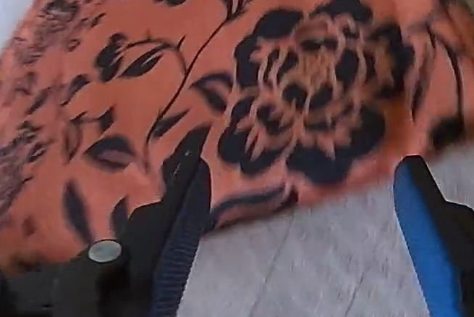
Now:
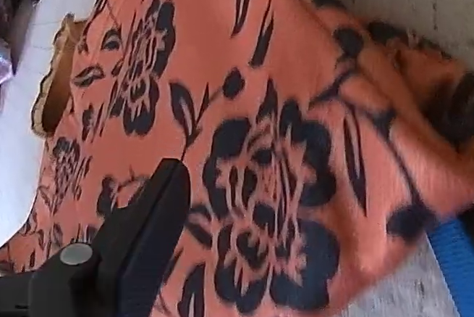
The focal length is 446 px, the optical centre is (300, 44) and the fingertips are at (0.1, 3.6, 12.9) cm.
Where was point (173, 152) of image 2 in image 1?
[209, 24]
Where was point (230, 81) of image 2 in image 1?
out of view
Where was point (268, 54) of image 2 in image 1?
out of view
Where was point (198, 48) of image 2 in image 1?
out of view
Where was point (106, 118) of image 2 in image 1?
out of view
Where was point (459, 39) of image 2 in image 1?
out of view
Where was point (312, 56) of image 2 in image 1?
out of view
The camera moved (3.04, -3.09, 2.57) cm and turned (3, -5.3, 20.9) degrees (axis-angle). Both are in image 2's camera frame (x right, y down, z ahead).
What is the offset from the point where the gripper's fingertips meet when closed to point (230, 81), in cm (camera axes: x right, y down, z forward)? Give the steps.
Same point in image 1: out of view, so can't triangulate
Depth ~ 16.0 cm
Right of the camera = (x - centre x) * depth / focal length = (230 - 300) * 16.0 / 446 = -2.5 cm
Down from the camera = (y - centre y) * depth / focal length = (81 - 44) * 16.0 / 446 = 1.3 cm
Offset = (right, down, depth) - fingertips = (-2.5, 1.3, 16.0) - (0.1, 3.6, 12.9) = (-2.6, -2.3, 3.1) cm
If I closed now, would that point be between the fingertips? no
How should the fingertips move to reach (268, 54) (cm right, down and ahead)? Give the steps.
Same point in image 1: out of view, so can't triangulate
Depth ~ 14.2 cm
Right of the camera = (x - centre x) * depth / focal length = (268 - 300) * 14.2 / 446 = -1.0 cm
Down from the camera = (y - centre y) * depth / focal length = (54 - 44) * 14.2 / 446 = 0.3 cm
Offset = (right, down, depth) - fingertips = (-1.0, 0.3, 14.2) - (0.1, 3.6, 12.9) = (-1.1, -3.3, 1.3) cm
If I closed now, would that point be between the fingertips? no
